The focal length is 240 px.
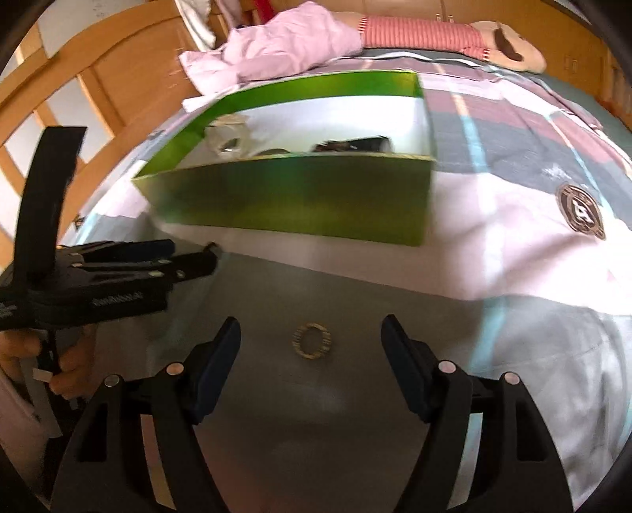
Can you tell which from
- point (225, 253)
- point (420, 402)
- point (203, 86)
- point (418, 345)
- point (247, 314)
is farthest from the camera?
point (203, 86)

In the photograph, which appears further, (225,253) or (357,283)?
(225,253)

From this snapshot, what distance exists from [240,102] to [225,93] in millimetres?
283

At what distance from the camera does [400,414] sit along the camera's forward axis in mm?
101

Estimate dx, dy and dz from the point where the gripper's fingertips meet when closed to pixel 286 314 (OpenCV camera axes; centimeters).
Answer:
(-1.8, 0.0, 2.3)

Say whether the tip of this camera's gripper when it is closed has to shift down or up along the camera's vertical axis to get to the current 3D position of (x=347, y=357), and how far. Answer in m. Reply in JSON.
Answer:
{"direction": "down", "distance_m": 0.020}

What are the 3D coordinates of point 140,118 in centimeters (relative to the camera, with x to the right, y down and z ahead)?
(-46.3, -37.4, 44.9)

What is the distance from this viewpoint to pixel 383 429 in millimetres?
99

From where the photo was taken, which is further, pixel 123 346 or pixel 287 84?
pixel 287 84

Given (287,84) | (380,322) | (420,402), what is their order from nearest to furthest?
(420,402)
(380,322)
(287,84)

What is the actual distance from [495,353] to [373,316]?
81 mm

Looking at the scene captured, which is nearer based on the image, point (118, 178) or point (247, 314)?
point (247, 314)

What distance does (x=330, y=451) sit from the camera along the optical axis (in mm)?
98

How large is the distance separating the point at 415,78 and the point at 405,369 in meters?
0.28

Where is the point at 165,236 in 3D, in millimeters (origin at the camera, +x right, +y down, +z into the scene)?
(-163, -23, 234)

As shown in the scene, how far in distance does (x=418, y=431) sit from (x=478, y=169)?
0.23 metres

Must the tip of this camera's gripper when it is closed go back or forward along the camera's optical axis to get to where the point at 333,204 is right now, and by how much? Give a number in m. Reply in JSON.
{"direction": "forward", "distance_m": 0.019}

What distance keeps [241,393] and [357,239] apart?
5.08 inches

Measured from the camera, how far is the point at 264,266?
178 millimetres

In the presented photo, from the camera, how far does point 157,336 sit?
16.3 centimetres

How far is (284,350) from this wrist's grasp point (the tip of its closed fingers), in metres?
0.03

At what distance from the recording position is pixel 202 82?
1.584ft

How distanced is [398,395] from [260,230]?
0.524 feet

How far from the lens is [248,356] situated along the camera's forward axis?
140mm

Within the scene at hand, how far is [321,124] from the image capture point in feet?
0.95

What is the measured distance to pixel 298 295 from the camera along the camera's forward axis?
15.8 centimetres

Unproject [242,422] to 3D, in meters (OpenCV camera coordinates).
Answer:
(-0.041, 0.097, 0.115)
